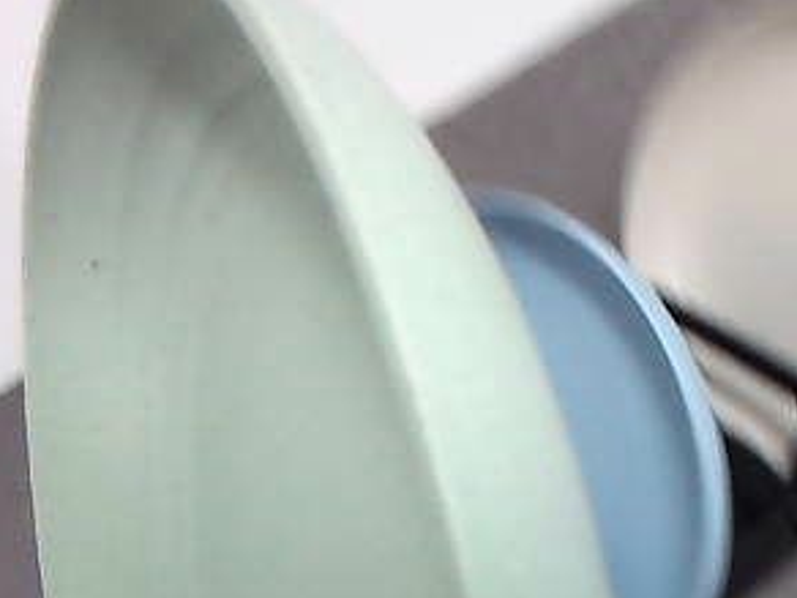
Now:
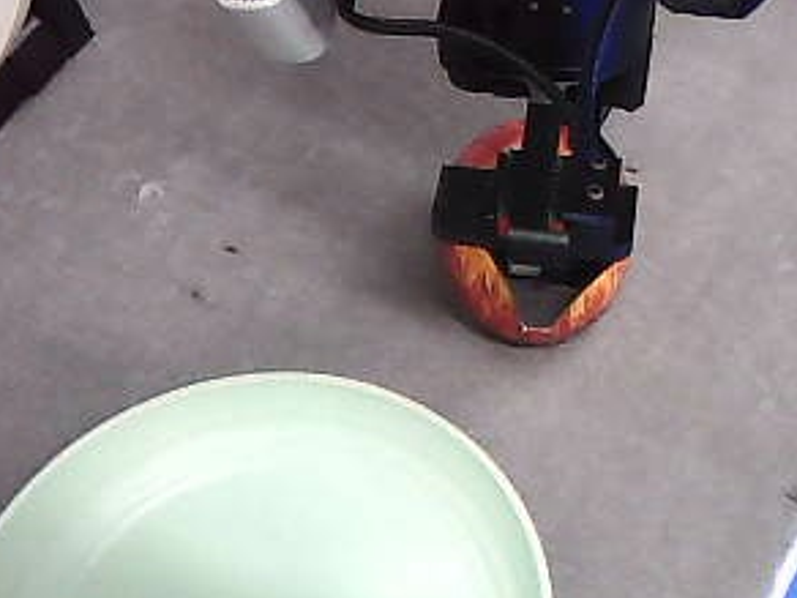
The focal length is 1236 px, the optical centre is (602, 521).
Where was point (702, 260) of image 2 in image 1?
out of view
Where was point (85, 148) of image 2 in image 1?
out of view
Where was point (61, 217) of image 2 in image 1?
out of view
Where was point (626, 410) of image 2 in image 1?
out of view
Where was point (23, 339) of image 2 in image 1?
out of view
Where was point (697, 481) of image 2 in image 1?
out of view
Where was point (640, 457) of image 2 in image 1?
out of view
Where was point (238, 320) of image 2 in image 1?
out of view
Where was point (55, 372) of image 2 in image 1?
out of view
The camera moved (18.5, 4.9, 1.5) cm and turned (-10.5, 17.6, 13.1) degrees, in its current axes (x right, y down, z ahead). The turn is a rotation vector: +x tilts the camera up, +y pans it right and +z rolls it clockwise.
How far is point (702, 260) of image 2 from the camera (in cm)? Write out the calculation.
Match in image 1: out of view, so can't triangulate
Estimated depth ≈ 50.0 cm
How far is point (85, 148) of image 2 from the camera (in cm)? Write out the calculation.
Match in image 1: out of view, so can't triangulate
Estimated depth ≈ 52.6 cm
